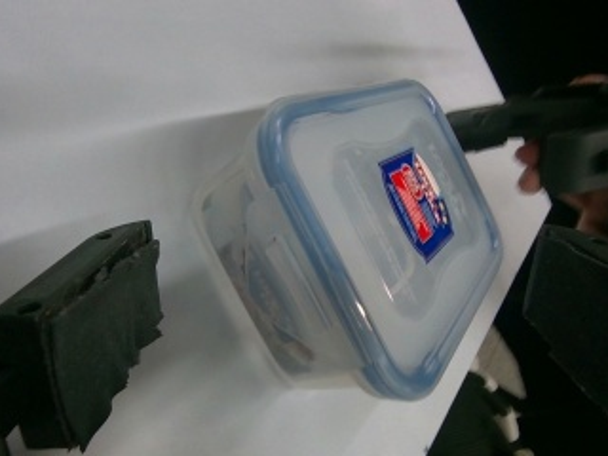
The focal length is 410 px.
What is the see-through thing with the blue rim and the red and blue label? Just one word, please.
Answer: Container
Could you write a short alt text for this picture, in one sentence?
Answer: A clear lidded plastic container sits on a white surface between dark gripper fingers.
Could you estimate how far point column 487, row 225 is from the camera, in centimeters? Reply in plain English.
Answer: Along the camera's viewing axis, point column 487, row 225 is 19 cm out.
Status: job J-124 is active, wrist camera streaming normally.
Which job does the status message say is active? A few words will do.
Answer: Job J-124
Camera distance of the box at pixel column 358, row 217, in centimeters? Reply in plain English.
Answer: The box at pixel column 358, row 217 lies at roughly 12 cm from the camera.
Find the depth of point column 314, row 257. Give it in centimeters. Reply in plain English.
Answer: The z-distance from the camera to point column 314, row 257 is 11 cm.
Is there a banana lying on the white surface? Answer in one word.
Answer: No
